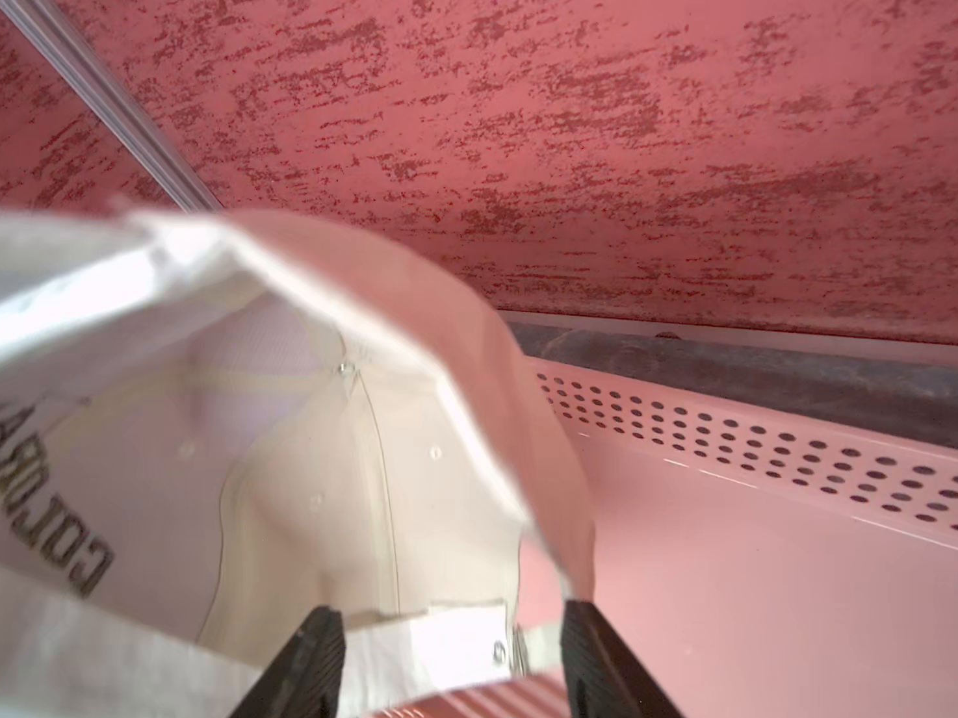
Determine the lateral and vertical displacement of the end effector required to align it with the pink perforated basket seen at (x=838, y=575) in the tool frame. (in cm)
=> right 24.0 centimeters and down 13.3 centimeters
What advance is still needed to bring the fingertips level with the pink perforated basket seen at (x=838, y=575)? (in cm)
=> 13.1 centimeters
